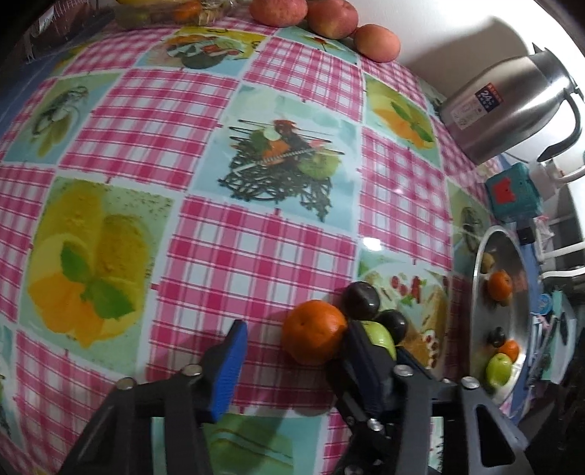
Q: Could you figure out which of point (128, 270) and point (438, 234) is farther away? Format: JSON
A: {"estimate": "point (438, 234)"}
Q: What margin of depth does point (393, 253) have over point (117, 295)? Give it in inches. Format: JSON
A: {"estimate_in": 2.6}
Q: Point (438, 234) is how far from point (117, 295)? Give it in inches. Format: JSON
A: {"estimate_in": 10.4}
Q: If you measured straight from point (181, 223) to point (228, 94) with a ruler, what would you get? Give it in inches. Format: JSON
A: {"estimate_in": 4.6}
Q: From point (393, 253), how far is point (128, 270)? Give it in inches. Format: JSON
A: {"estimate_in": 7.3}
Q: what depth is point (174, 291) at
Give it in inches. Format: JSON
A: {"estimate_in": 4.7}
